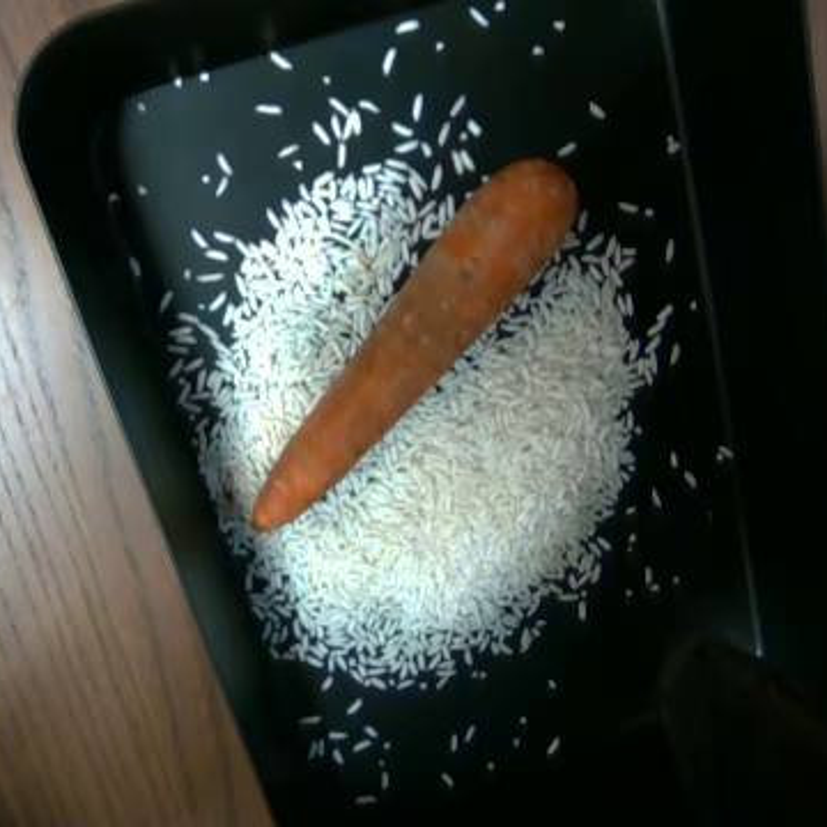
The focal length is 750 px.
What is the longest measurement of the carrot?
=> About 12.3 cm.
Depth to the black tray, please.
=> That's 19.1 cm.
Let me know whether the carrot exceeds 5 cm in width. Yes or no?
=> no
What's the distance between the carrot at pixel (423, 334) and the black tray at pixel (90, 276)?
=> They're about 8.8 cm apart.
